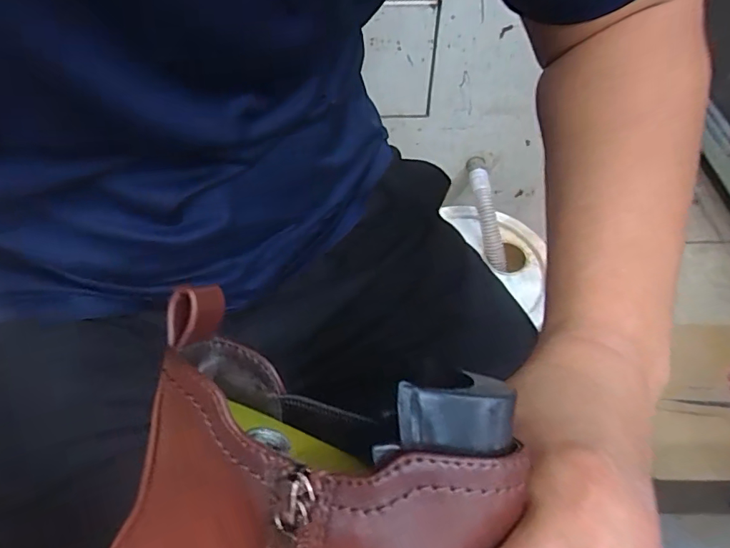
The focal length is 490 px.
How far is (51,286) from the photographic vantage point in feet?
1.18

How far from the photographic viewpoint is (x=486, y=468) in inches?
4.87

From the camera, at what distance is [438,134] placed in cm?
88.6

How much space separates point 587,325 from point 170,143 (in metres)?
0.22

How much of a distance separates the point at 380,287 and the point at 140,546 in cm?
26.4

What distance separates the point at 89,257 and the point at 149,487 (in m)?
0.19

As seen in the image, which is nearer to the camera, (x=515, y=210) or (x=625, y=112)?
(x=625, y=112)

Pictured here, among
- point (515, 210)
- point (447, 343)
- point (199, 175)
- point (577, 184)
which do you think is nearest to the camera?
point (577, 184)

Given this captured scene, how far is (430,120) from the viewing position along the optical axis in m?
0.86

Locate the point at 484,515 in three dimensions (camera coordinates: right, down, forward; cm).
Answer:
(3.1, 6.3, 12.6)

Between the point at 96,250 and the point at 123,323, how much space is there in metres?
0.08

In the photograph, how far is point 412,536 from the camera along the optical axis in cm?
12.5

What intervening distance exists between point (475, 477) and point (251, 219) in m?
0.24

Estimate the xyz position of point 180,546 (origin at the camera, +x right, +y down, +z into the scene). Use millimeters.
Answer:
(-58, 86, 154)

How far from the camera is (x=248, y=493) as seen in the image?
0.14m

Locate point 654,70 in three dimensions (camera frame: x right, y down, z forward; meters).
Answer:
(0.154, -0.108, 0.258)

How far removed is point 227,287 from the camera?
0.36 metres

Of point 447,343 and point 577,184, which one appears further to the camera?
point 447,343

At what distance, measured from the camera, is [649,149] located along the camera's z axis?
9.57 inches

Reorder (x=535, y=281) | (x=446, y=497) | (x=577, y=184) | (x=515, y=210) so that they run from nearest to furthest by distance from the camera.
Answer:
(x=446, y=497)
(x=577, y=184)
(x=535, y=281)
(x=515, y=210)

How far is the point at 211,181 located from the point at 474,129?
2.251ft

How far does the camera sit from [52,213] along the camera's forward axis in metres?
0.27

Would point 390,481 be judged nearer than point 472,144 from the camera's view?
Yes
